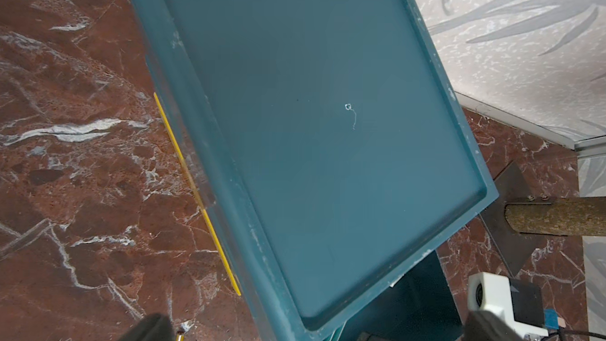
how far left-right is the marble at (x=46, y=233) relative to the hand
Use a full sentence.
The off-center distance of the marble at (x=46, y=233) from the gripper centerline is 267 mm left.
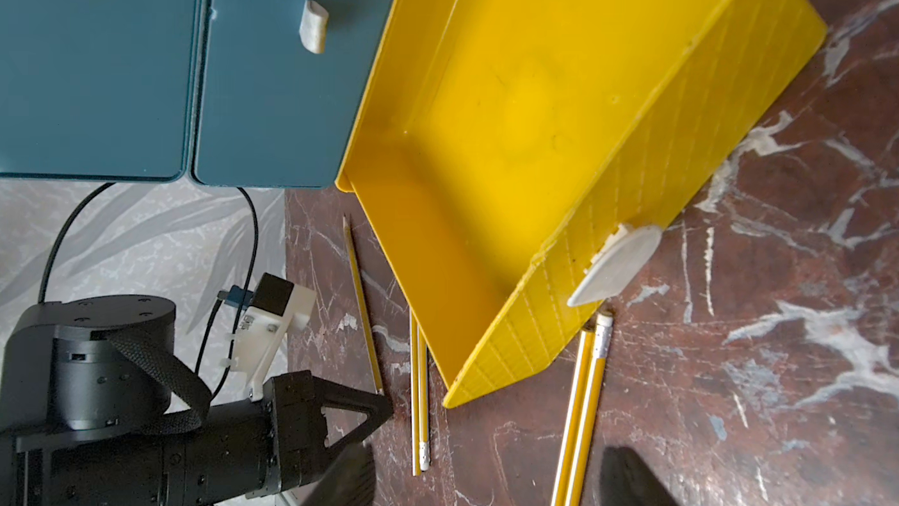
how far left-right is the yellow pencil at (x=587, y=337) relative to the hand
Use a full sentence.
The off-center distance of the yellow pencil at (x=587, y=337) from the gripper centerline is 48 mm right.
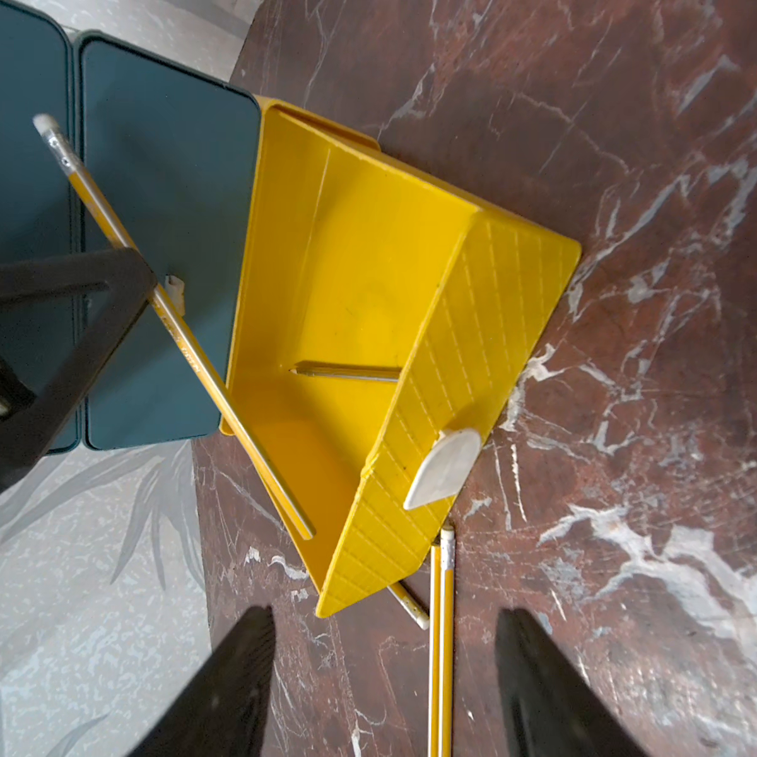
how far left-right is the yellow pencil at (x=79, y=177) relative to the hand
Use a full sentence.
The off-center distance of the yellow pencil at (x=79, y=177) from the gripper centerline is 114 mm left.
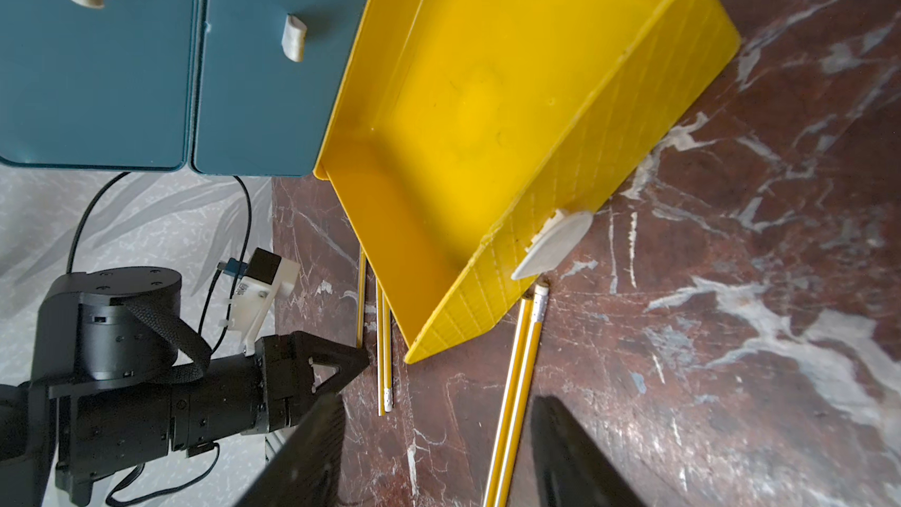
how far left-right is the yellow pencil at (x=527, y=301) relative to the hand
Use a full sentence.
The off-center distance of the yellow pencil at (x=527, y=301) from the gripper centerline is 50 mm right.
